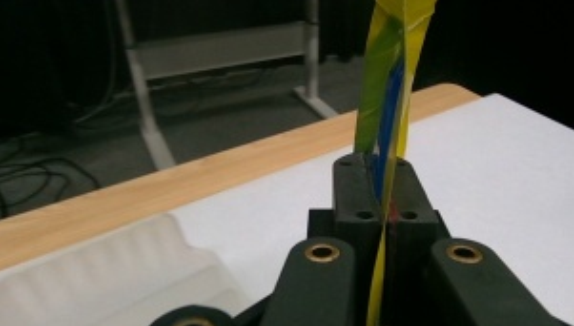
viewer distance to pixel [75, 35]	1.57 m
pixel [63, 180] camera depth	1.52 m
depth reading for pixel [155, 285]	0.31 m
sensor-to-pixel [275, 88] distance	2.02 m
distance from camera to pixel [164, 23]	1.56 m
